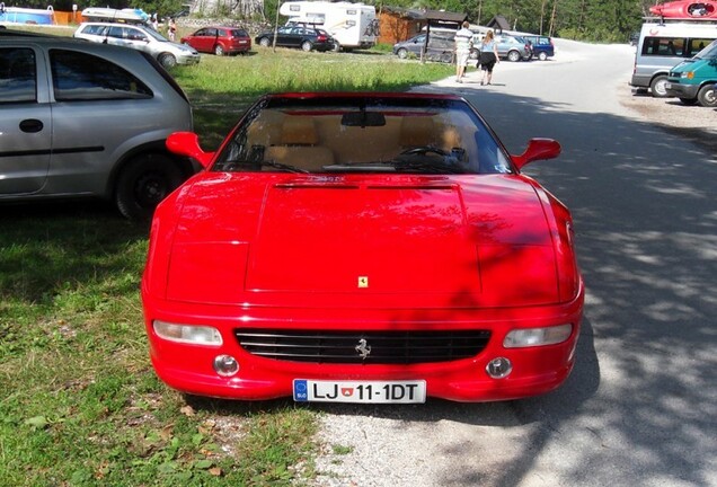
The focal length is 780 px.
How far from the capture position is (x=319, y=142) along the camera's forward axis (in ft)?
15.6

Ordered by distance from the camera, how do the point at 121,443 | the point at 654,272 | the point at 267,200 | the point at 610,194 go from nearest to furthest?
the point at 121,443
the point at 267,200
the point at 654,272
the point at 610,194

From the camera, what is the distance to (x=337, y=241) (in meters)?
3.53

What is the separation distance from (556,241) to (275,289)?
133 cm

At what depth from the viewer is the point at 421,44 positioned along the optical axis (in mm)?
44250

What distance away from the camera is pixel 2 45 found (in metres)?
6.38

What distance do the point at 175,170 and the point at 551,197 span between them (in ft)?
12.6

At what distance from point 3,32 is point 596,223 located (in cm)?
568

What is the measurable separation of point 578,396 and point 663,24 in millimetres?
24275

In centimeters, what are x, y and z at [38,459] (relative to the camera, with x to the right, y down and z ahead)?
(-129, 87, 317)

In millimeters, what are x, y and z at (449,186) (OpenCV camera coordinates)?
(480, -301, 4148)

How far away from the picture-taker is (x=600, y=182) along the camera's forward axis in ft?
31.0

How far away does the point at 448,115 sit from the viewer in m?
5.00

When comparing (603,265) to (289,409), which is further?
(603,265)

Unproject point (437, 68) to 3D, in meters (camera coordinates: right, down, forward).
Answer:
(3.39, -7.48, 33.47)

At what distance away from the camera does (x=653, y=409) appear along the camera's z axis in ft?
12.4

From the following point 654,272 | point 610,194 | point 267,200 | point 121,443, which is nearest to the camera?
point 121,443

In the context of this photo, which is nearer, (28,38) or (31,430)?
(31,430)

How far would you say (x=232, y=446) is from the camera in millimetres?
3328

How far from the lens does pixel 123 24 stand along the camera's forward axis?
3275 centimetres

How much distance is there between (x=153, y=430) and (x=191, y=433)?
0.17 meters

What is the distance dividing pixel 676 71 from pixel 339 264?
2095 cm

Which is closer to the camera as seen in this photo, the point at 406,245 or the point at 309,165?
the point at 406,245
